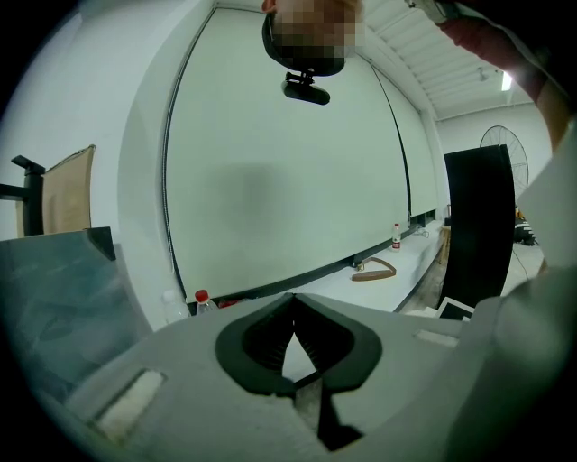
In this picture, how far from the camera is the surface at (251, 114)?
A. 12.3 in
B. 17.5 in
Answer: B.
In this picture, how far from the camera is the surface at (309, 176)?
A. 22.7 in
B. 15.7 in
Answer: A.
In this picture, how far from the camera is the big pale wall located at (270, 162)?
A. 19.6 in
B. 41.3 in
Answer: A.
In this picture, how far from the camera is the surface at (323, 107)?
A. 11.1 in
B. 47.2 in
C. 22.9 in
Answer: C.
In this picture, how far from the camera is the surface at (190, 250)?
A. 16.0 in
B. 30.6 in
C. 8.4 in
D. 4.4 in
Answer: A.
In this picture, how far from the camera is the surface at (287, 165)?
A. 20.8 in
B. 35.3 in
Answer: A.
